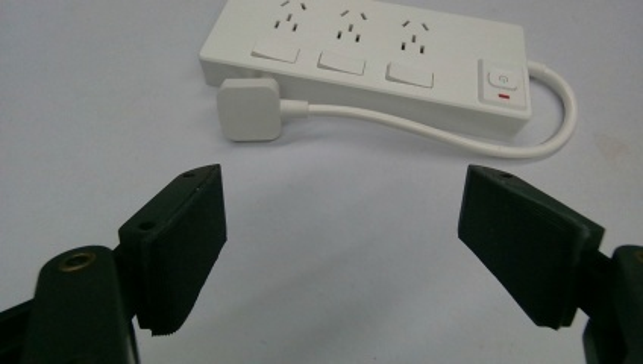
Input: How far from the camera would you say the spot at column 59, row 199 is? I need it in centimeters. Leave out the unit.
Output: 19.1
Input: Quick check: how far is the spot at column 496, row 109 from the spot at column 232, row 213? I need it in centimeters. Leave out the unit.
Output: 17.0
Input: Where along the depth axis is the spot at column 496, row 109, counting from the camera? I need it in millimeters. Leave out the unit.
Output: 199
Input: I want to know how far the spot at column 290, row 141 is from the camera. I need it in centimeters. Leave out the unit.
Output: 21.3
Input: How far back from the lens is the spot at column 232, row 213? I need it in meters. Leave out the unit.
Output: 0.190
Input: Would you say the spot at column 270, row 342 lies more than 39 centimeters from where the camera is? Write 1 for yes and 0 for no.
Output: 0
